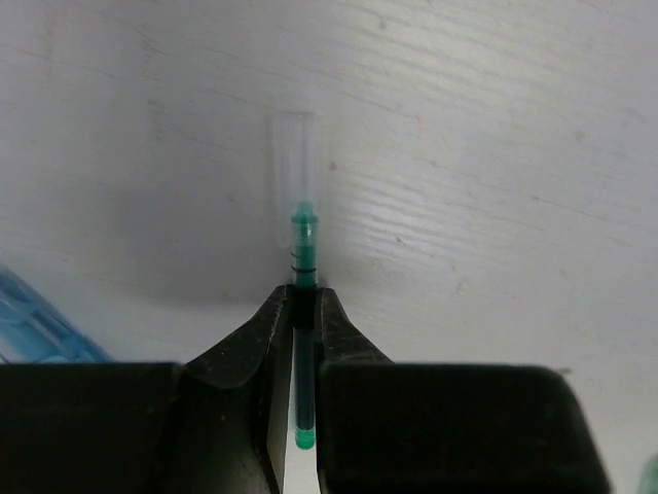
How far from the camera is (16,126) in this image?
116 mm

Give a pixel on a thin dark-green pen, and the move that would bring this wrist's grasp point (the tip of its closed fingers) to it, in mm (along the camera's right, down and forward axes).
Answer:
(303, 247), offset (-1, -18, -12)

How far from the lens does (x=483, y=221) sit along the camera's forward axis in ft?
0.461

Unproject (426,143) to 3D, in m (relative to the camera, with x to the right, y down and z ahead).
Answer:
(0.033, -0.034, 0.126)

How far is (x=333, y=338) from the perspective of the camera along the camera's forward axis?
0.093m

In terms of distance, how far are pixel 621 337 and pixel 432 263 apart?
0.097 metres

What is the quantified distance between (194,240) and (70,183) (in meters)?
0.041

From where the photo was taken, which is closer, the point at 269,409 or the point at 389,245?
the point at 269,409

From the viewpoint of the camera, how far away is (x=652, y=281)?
0.158 meters

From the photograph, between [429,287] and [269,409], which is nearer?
[269,409]

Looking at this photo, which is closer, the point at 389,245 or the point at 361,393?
the point at 361,393

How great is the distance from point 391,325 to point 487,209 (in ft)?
0.187

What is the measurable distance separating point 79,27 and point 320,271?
0.100m

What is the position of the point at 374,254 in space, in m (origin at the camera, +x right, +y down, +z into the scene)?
(0.019, 0.001, 0.144)

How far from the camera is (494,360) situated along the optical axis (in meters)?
0.172

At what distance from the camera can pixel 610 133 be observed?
0.128 meters

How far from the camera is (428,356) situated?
16.9 centimetres

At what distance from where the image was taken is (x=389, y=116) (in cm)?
12.2
